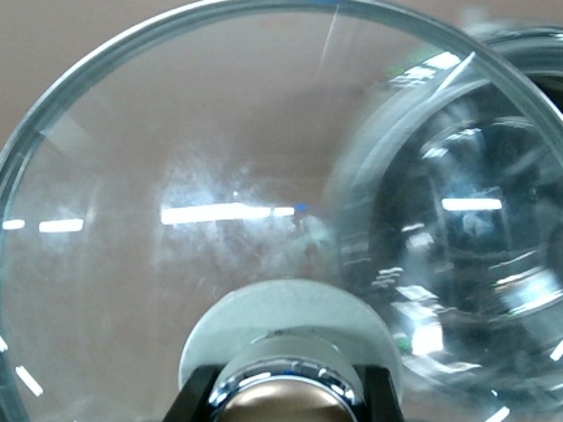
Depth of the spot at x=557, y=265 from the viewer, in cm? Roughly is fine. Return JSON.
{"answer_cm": 20}
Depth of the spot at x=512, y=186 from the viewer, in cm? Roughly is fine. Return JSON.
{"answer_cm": 21}
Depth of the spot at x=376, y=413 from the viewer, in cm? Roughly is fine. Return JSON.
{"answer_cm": 13}
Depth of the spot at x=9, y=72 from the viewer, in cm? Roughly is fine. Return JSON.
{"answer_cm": 45}
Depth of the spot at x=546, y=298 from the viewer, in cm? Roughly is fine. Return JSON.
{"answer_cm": 21}
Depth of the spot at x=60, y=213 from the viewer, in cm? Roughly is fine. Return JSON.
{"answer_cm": 22}
